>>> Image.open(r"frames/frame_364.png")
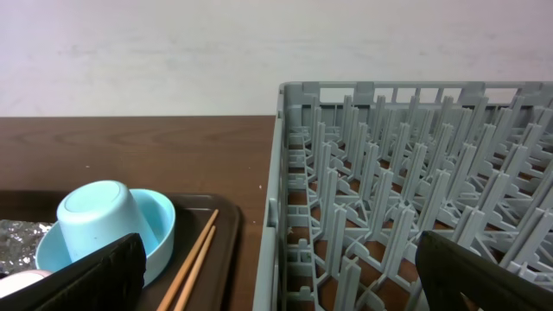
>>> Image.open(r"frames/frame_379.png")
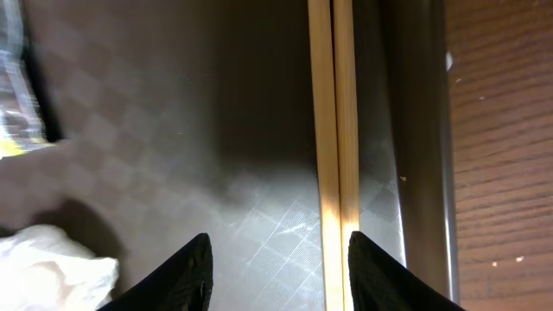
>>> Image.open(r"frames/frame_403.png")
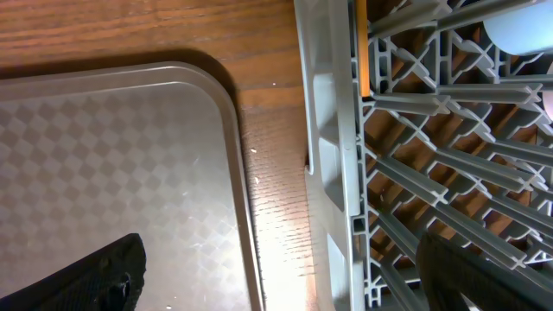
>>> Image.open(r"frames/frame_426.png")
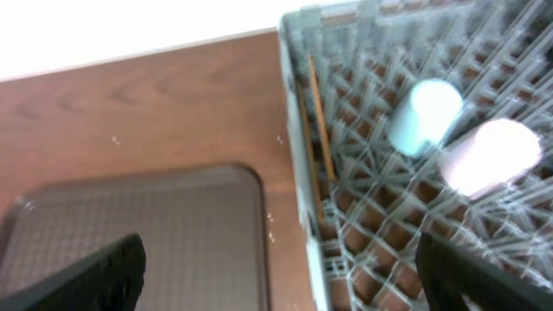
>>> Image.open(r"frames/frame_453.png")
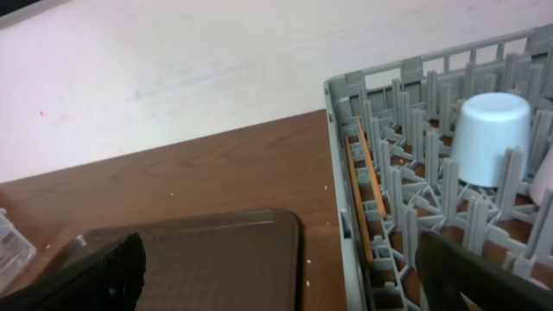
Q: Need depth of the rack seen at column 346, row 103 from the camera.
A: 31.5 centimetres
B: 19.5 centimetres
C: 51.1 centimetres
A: C
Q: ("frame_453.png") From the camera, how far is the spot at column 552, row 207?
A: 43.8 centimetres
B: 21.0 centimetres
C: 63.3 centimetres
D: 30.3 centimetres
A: B
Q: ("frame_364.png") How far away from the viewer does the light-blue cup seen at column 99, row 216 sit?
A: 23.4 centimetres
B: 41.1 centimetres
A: A
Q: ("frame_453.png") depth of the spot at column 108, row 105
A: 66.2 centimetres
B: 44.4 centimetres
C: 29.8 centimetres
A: A
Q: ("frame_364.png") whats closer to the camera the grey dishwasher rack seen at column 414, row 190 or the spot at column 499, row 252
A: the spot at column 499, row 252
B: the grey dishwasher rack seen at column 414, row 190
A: A
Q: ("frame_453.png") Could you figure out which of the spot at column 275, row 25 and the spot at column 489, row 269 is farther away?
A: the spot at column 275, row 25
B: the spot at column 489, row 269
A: A
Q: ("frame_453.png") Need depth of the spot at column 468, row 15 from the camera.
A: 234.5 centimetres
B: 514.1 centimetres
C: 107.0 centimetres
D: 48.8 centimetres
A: D
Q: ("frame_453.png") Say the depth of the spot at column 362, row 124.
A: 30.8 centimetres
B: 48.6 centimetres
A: B
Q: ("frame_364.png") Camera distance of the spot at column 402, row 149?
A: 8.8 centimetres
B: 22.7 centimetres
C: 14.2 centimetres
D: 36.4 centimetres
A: D
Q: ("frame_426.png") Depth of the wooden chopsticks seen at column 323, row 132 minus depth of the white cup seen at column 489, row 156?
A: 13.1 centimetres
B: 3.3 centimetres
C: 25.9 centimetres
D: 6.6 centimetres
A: A
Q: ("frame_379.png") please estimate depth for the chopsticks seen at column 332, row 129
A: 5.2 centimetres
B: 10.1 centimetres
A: B
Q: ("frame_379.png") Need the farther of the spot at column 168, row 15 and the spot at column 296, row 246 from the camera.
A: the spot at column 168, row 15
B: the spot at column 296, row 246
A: B
